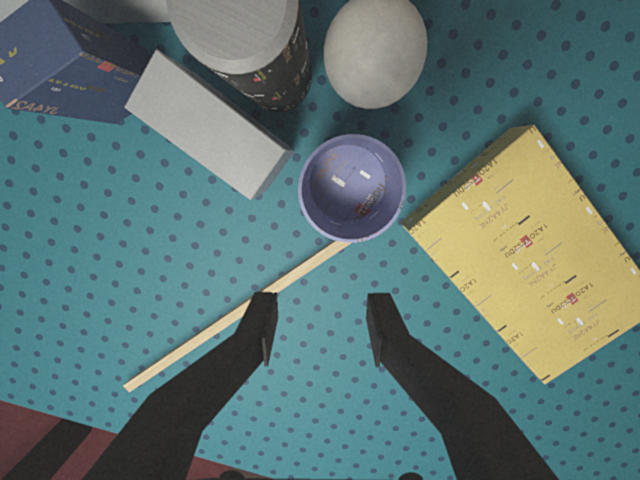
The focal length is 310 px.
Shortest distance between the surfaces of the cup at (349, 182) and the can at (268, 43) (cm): 3.7
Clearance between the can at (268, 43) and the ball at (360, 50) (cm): 1.0
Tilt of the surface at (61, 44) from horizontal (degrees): 0
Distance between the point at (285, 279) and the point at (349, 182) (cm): 10.3
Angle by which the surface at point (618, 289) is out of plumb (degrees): 90
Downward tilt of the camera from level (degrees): 75
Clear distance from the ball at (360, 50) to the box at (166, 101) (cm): 5.2
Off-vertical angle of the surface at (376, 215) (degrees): 4
